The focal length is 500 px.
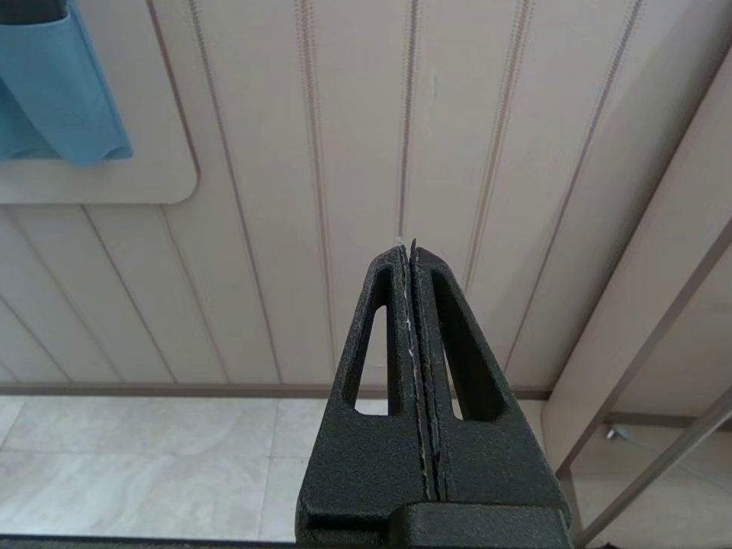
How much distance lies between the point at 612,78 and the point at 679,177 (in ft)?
0.492

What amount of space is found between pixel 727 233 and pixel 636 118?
185 mm

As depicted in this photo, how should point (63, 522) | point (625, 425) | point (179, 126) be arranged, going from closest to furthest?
point (179, 126), point (63, 522), point (625, 425)

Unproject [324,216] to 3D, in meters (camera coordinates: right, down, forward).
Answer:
(-0.062, -0.085, 0.737)

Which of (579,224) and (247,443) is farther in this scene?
(247,443)

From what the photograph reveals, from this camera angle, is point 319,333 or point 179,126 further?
point 319,333

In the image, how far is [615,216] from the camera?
0.725m

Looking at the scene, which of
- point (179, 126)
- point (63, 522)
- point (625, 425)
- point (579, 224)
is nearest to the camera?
point (179, 126)

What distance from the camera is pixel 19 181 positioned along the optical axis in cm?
66.9

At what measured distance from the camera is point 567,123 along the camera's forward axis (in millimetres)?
622

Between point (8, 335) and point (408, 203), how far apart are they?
0.824 meters

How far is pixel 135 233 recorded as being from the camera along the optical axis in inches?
29.94

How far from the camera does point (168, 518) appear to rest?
3.037 ft

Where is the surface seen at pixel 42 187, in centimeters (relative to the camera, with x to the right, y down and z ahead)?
(-44.5, -11.9, 67.8)

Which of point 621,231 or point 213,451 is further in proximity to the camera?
point 213,451

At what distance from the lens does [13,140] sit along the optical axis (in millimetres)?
603

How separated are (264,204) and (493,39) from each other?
1.215 feet

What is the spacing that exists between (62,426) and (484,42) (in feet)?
3.625

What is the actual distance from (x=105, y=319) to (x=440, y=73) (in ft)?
2.408

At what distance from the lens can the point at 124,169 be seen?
659 millimetres

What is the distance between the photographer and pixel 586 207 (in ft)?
2.344

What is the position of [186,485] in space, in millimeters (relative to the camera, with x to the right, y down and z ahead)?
(-353, 414, 964)

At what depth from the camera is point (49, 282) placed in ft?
2.769
